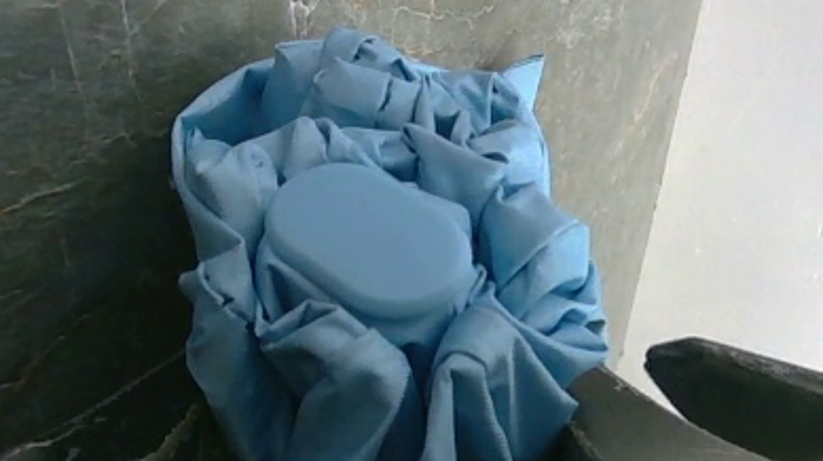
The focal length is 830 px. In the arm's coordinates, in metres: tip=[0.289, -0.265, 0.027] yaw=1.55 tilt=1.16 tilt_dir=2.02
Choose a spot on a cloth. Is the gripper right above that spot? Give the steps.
Cloth: at (386, 451)
Spot straight below the gripper: (282, 277)
Gap right in the picture ~ -0.059 m (measured parallel to the ground, though from here the point appears right of the landing spot)
Gap up in the picture ~ 0.027 m (measured parallel to the ground, though from here the point appears below the landing spot)
Picture right, in the arm's axes = (cos(yaw), sin(yaw)) = (cos(1.55), sin(1.55)) = (0.021, 1.000)
Picture up, in the arm's axes = (-sin(yaw), cos(yaw)) = (-1.000, 0.021)
Move = gap right * picture right + gap up * picture up = -0.059 * (0.021, 1.000) + 0.027 * (-1.000, 0.021) = (-0.028, -0.058) m
Goal = tip + move = (0.289, -0.265) + (-0.028, -0.058) = (0.261, -0.323) m
Distance to move = sqrt((-0.028)**2 + (-0.058)**2) = 0.064 m
Lined up (within 0.02 m)? 0.064 >= 0.02, so no
